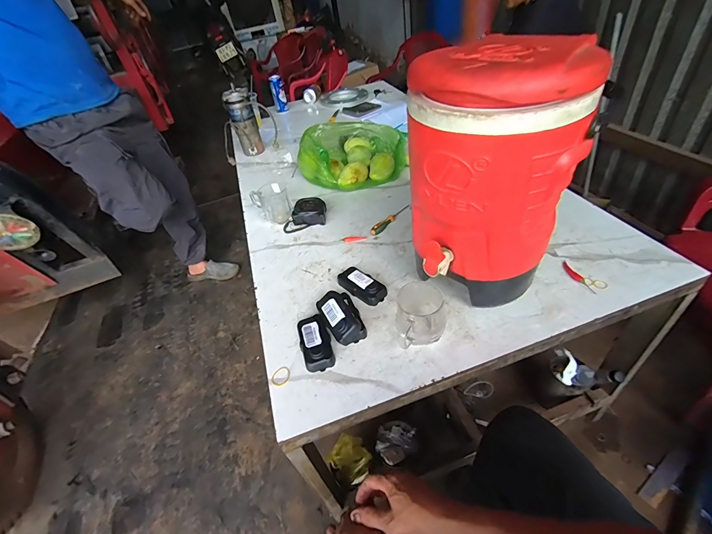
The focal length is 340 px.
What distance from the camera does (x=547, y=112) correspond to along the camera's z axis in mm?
369

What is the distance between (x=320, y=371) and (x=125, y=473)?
3.077 ft

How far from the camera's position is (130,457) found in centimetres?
108.3

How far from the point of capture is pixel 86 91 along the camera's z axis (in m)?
1.058

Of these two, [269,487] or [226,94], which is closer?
[269,487]

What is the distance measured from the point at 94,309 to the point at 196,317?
565 millimetres

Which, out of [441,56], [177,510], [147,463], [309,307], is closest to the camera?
[441,56]

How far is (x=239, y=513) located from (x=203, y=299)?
35.89 inches

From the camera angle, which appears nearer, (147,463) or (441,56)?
(441,56)

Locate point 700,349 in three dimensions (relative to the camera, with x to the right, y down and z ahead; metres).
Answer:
(0.822, 0.197, 0.810)

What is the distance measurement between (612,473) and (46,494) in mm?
1603

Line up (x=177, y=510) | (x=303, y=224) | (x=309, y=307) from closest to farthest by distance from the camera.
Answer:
(x=309, y=307), (x=303, y=224), (x=177, y=510)

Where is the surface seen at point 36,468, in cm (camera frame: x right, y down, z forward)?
(-97.5, 61.4, 103.7)

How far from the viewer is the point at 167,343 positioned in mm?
1399

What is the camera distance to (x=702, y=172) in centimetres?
103.9

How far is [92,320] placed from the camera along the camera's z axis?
60.92 inches

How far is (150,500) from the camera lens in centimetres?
98.6

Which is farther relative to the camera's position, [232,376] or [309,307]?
[232,376]

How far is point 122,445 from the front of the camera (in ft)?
3.663

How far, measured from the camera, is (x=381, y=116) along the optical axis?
54.33 inches

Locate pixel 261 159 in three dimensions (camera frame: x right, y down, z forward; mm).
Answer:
(-340, -390, 1228)

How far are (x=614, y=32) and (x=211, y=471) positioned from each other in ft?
7.089

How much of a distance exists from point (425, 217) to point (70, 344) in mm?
1662
